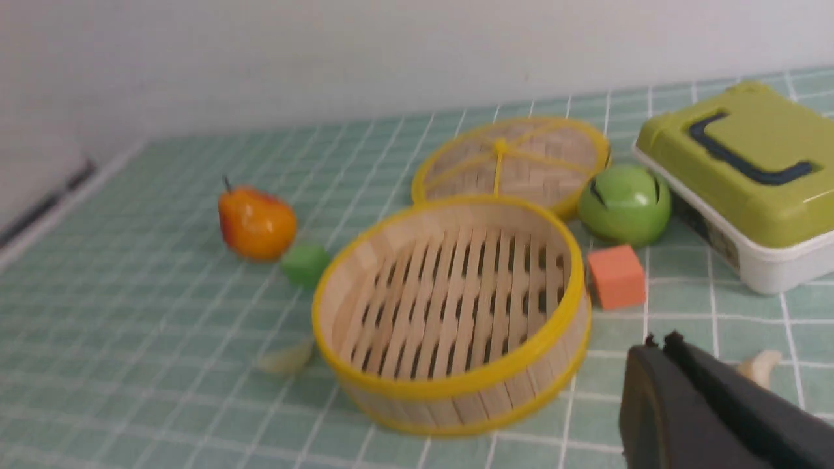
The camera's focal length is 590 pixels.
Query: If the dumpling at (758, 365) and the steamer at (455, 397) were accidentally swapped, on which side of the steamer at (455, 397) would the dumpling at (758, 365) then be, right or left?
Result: left
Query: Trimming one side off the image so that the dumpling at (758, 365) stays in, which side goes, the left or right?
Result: left
